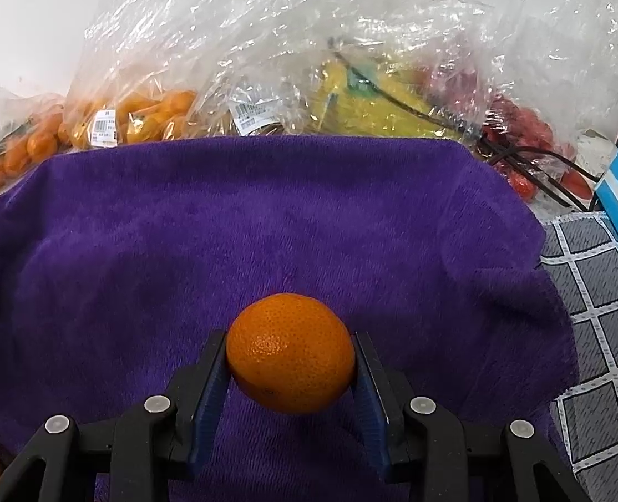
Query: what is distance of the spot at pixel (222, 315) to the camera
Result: Approx. 160 millimeters.
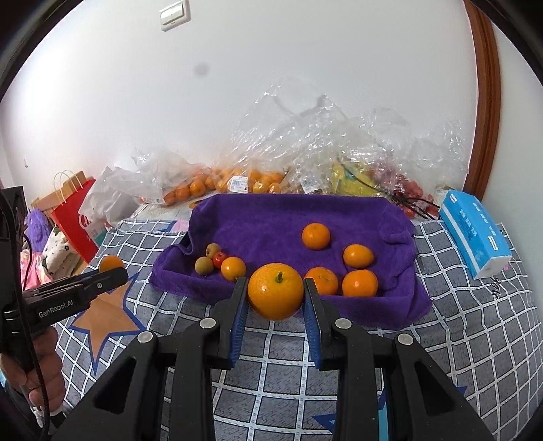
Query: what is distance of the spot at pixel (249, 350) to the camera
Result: Approx. 204 millimeters.
